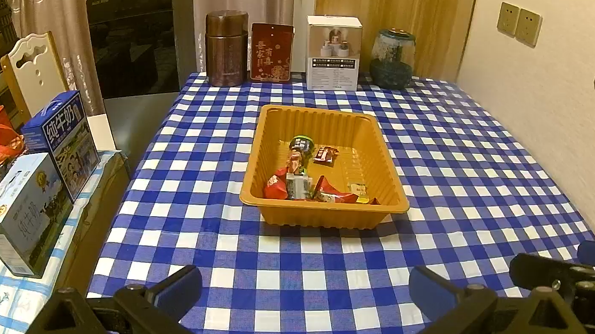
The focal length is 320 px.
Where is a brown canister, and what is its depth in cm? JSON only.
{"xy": [225, 27], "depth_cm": 70.2}
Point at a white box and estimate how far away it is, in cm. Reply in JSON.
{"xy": [334, 38], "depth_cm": 72.1}
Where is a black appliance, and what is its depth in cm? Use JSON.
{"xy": [143, 40], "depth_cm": 83.4}
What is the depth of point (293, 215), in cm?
41.2
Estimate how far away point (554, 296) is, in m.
0.074
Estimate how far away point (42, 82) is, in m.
0.998
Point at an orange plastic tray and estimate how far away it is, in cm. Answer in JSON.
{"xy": [365, 160], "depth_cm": 55.7}
